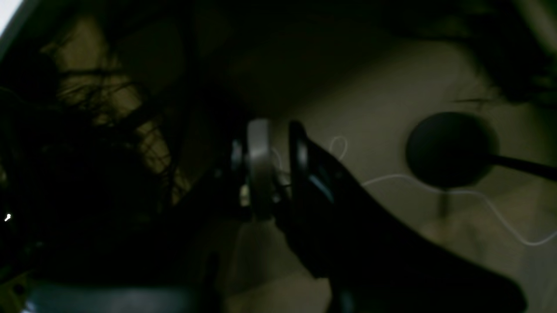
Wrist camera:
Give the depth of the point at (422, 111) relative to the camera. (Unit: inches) 22.3 in
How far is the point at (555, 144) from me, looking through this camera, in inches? 20.5 in
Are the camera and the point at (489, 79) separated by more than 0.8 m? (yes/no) no
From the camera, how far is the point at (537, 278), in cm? 56.3 cm
